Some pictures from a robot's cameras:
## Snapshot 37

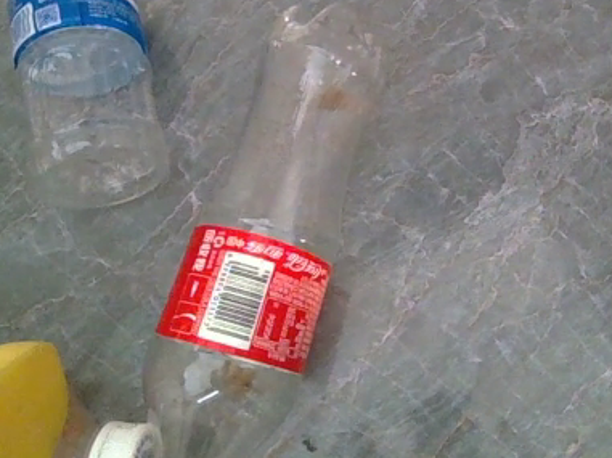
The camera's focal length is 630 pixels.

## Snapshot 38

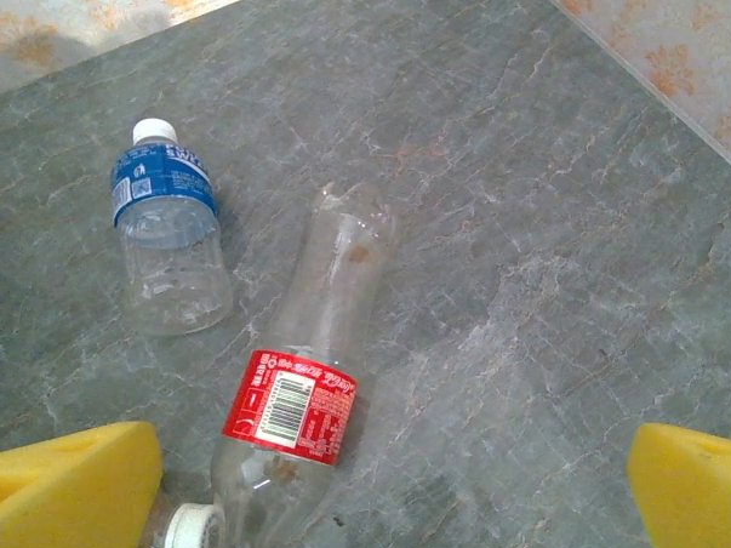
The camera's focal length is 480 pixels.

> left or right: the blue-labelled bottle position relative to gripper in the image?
Left.
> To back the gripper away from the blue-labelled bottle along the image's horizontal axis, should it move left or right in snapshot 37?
Right.
